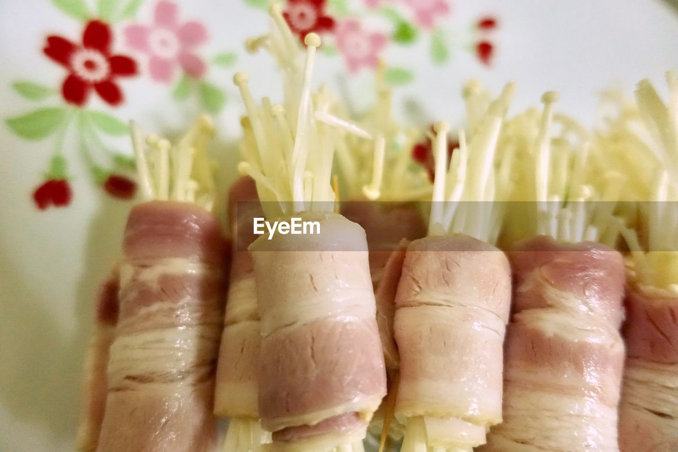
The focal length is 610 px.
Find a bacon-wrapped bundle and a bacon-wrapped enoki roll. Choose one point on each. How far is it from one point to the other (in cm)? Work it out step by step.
Bacon-wrapped bundle: at (241, 329), depth ~ 14.5 cm
Bacon-wrapped enoki roll: at (309, 277), depth ~ 13.0 cm
Difference in the image plane ~ 2.2 cm
Depth difference = 14.5 - 13.0 = 1.5 cm
Total distance = sqrt(difference in the image plane**2 + depth difference**2) = sqrt(2.2**2 + 1.5**2) = 2.7 cm
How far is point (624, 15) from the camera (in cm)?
21.1
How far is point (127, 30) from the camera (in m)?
0.186
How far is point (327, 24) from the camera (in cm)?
20.1
